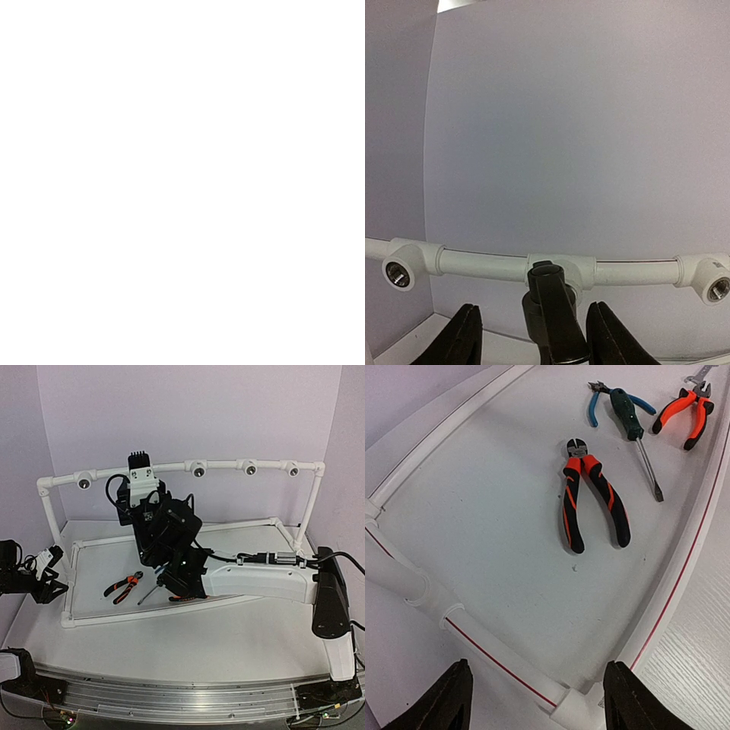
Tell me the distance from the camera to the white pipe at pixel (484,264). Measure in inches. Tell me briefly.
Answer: Depth: 9.2 in.
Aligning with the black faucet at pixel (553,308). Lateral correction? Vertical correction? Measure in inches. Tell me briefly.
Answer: Roughly 0.3 in right and 0.0 in up.
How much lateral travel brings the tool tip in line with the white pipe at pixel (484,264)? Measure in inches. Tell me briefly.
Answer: 1.8 in left, roughly.
